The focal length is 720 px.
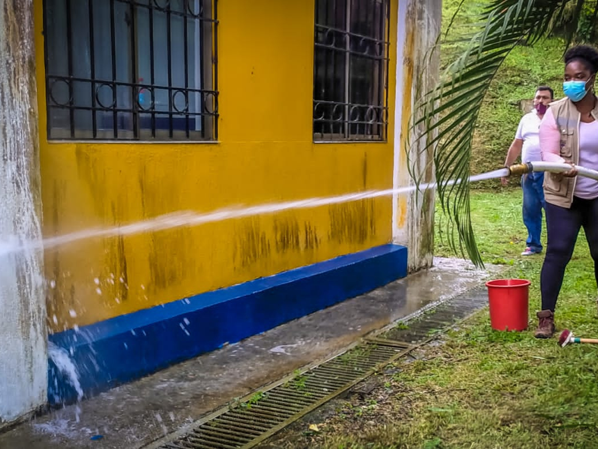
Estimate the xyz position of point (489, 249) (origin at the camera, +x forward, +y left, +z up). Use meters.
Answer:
(7.87, -2.10, -0.28)

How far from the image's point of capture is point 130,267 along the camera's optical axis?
408 centimetres

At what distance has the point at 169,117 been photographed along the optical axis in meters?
4.33

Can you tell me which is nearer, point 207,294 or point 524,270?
point 207,294

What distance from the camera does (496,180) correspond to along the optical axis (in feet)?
44.4

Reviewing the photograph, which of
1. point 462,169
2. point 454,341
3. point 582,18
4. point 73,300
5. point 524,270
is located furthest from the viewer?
point 582,18

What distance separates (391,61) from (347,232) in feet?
5.28

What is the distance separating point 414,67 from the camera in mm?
6437

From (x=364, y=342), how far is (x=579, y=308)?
1.72 m

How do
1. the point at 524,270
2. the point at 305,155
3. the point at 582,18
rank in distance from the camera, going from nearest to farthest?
the point at 305,155, the point at 524,270, the point at 582,18

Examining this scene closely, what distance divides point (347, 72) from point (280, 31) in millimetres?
1020

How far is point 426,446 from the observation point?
3004 mm

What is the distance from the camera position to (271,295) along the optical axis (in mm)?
4834

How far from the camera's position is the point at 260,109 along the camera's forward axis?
16.0 feet

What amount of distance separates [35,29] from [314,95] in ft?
7.95

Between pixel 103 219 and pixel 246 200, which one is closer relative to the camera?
pixel 103 219

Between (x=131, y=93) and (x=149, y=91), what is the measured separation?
137mm

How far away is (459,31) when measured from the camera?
16.8 meters

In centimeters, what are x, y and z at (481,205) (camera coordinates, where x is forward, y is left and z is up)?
(1149, -295, 31)

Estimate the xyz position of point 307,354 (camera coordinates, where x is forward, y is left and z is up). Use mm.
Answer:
(4392, -56, -787)

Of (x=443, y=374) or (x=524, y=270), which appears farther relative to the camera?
(x=524, y=270)

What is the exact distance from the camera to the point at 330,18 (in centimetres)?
560

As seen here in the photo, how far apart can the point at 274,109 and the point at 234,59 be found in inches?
21.3
